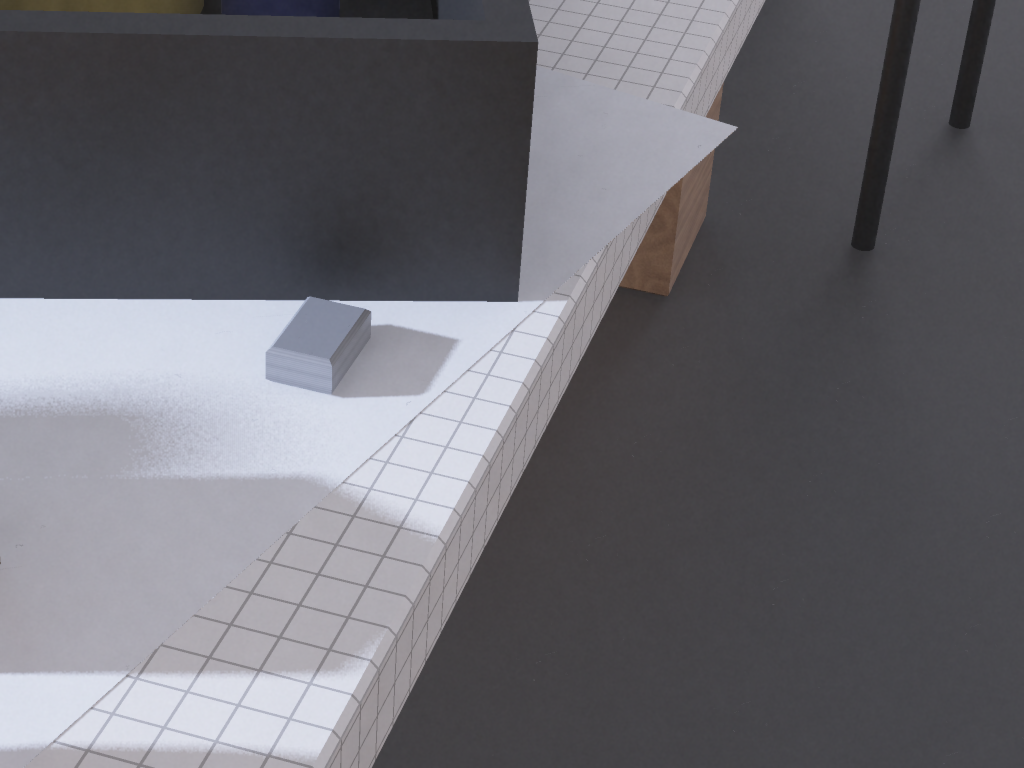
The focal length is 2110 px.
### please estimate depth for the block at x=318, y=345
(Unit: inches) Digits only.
20

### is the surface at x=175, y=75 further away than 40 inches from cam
No

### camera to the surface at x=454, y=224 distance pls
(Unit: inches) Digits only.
21

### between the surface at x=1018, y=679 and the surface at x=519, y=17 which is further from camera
surface at x=1018, y=679

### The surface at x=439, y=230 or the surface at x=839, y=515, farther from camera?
surface at x=839, y=515

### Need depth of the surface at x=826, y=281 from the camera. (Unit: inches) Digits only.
96

